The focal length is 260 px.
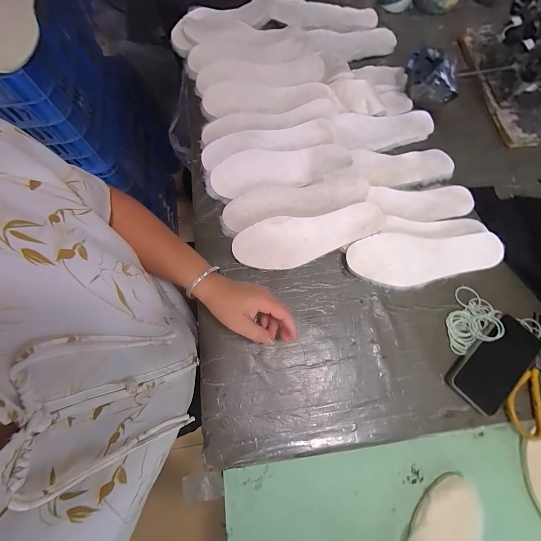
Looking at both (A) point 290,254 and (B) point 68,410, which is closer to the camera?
(B) point 68,410

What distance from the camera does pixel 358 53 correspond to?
0.60 meters

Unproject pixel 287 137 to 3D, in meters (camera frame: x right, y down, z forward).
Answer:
(0.033, -0.258, 0.501)

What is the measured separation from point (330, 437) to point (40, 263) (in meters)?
0.41

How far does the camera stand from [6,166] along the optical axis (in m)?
0.19

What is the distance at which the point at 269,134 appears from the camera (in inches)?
19.52

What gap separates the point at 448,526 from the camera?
374 mm

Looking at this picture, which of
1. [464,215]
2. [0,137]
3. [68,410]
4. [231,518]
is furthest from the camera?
[464,215]

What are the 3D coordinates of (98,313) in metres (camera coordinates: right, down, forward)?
(-0.154, 0.038, 0.232)

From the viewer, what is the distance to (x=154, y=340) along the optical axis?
283 millimetres

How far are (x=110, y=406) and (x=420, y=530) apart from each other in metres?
0.47

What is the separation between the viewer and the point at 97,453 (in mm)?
222

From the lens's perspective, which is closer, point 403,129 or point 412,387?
point 412,387

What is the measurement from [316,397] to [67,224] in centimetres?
38.8

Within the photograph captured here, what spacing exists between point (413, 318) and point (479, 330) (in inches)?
4.04

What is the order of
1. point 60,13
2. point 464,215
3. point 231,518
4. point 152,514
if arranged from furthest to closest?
point 152,514, point 60,13, point 464,215, point 231,518

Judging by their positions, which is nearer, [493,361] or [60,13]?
[493,361]

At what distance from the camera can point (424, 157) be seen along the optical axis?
20.36 inches

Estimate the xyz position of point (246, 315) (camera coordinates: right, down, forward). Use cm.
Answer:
(-3.1, 5.9, 33.8)

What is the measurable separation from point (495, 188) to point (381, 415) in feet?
1.62

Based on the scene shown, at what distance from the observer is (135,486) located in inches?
9.16

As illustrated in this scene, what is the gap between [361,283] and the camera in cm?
46.2

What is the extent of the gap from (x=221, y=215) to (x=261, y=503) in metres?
0.47
